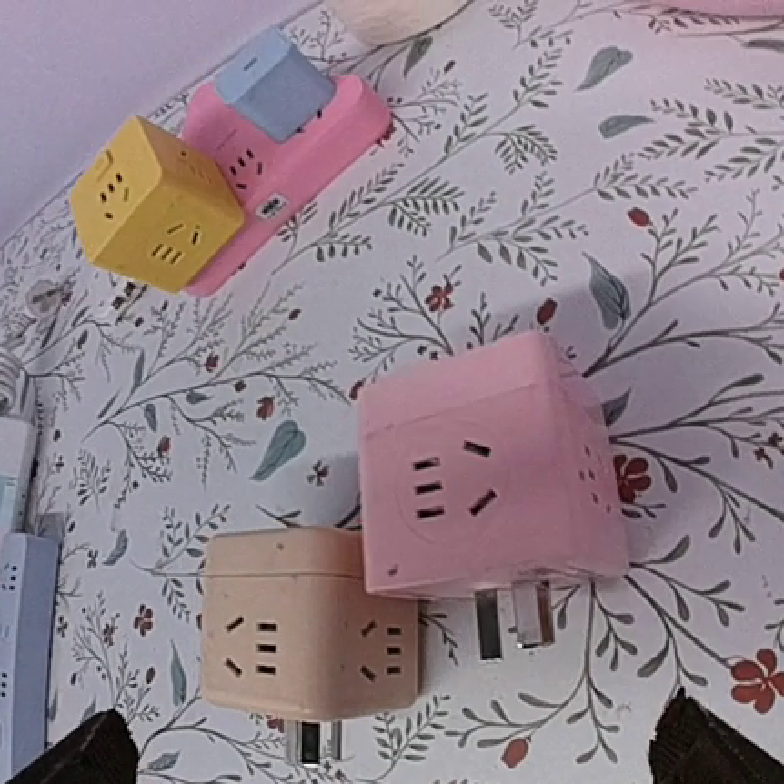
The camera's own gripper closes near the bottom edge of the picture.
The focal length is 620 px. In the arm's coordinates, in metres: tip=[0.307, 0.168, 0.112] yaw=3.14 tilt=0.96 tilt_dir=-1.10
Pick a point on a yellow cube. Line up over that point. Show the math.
Yellow cube: pixel (155, 208)
Going straight down, the gripper lands at: (576, 701)
Offset right in the picture ≈ -0.134 m
Offset up in the picture ≈ 0.203 m
Picture right, in the arm's axes = (cos(yaw), sin(yaw)) = (cos(3.14), sin(3.14)) = (-1.000, 0.002)
Picture up, in the arm's axes = (-sin(yaw), cos(yaw)) = (-0.002, -1.000)
Move = offset right × picture right + offset up × picture up = -0.134 × (-1.000, 0.002) + 0.203 × (-0.002, -1.000) = (0.134, -0.203) m
New position = tip + move = (0.307, 0.168) + (0.134, -0.203) = (0.441, -0.035) m
Length of the move = √(0.134² + (-0.203)²) = 0.243 m
Lined up already (within 0.02 m)? 0.243 ≥ 0.02, so no
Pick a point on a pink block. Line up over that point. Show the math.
Pink block: pixel (486, 468)
Going straight down, the gripper lands at: (576, 701)
Offset right in the picture ≈ 0.001 m
Offset up in the picture ≈ 0.060 m
Picture right, in the arm's axes = (cos(yaw), sin(yaw)) = (cos(3.14), sin(3.14)) = (-1.000, 0.002)
Picture up, in the arm's axes = (-sin(yaw), cos(yaw)) = (-0.002, -1.000)
Move = offset right × picture right + offset up × picture up = 0.001 × (-1.000, 0.002) + 0.060 × (-0.002, -1.000) = (-0.001, -0.060) m
New position = tip + move = (0.307, 0.168) + (-0.001, -0.060) = (0.306, 0.108) m
Length of the move = √((-0.001)² + (-0.060)²) = 0.060 m
Lined up already (within 0.02 m)? 0.060 ≥ 0.02, so no
